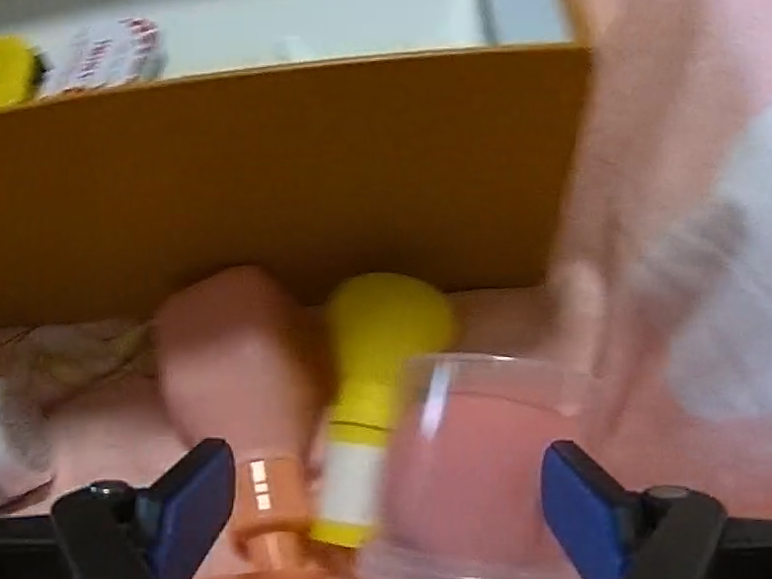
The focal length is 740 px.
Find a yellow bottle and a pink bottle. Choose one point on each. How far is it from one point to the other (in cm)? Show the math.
Yellow bottle: pixel (388, 320), depth ≈ 21.4 cm
Pink bottle: pixel (234, 342), depth ≈ 21.5 cm
Offset in the image plane ≈ 4.6 cm
Depth offset = 21.5 − 21.4 = 0.1 cm
Total distance = √(offset in the image plane² + depth offset²) = √(4.6² + 0.1²) = 4.6 cm
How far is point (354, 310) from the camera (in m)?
0.220
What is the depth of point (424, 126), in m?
0.180
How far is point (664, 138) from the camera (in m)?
0.192
